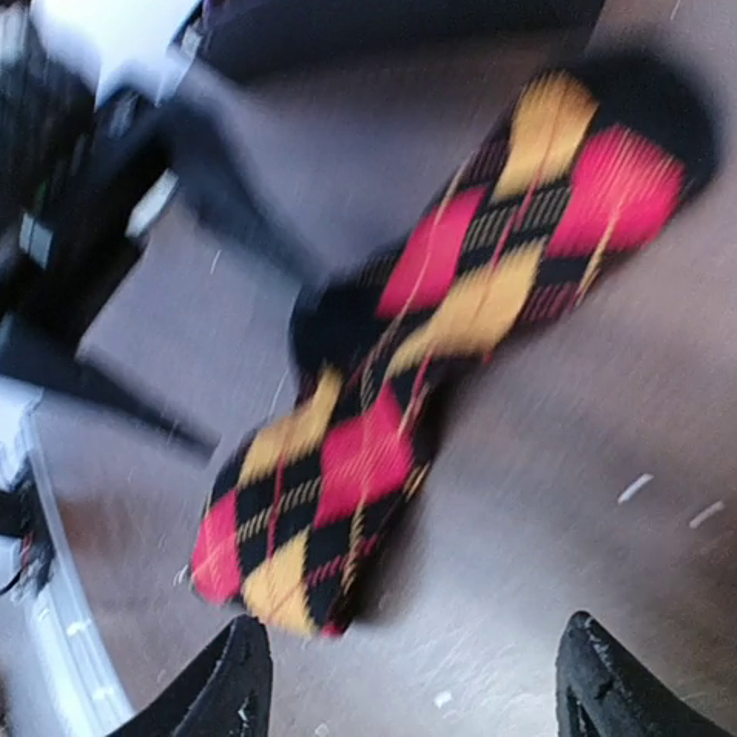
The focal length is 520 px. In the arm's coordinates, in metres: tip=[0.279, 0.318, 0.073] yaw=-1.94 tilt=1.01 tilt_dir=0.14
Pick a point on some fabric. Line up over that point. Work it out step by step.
Fabric: pixel (602, 147)
Spot straight below the gripper: (541, 618)
Error right in the picture: about 0.049 m
Error up in the picture: about 0.139 m
Picture right, in the arm's axes = (cos(yaw), sin(yaw)) = (cos(-1.94), sin(-1.94)) = (-0.361, -0.933)
Picture up, in the arm's axes = (-sin(yaw), cos(yaw)) = (0.933, -0.361)
Move = error right * picture right + error up * picture up = 0.049 * (-0.361, -0.933) + 0.139 * (0.933, -0.361) = (0.112, -0.096) m
Target = tip + move = (0.279, 0.318) + (0.112, -0.096) = (0.391, 0.222) m
Length of the move = sqrt(0.112^2 + (-0.096)^2) = 0.148 m
Lined up before the move (within 0.02 m)? 0.148 >= 0.02, so no
